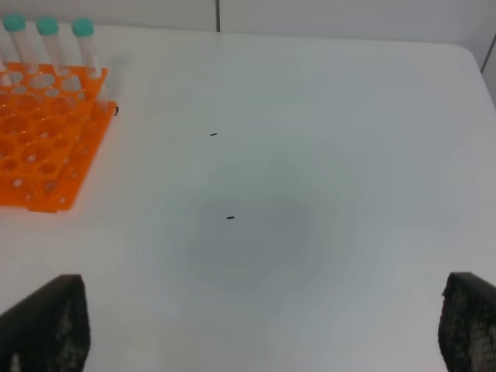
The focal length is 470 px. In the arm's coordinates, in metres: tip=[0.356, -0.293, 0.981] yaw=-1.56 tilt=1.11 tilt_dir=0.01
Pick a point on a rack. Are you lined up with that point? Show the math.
Rack: pixel (43, 148)
Spot straight below the gripper: below the picture
Error right in the picture ≈ -0.200 m
Error up in the picture ≈ 0.274 m
Picture right, in the arm's axes = (cos(yaw), sin(yaw)) = (cos(-1.56), sin(-1.56)) = (0.011, -1.000)
Picture up, in the arm's axes = (-sin(yaw), cos(yaw)) = (1.000, 0.011)
Move = error right * picture right + error up * picture up = -0.200 * (0.011, -1.000) + 0.274 * (1.000, 0.011) = (0.272, 0.203) m
New position = tip + move = (0.356, -0.293) + (0.272, 0.203) = (0.628, -0.090) m
Distance to move = sqrt(0.272^2 + 0.203^2) = 0.339 m
Lined up (within 0.02 m)? 0.339 >= 0.02, so no
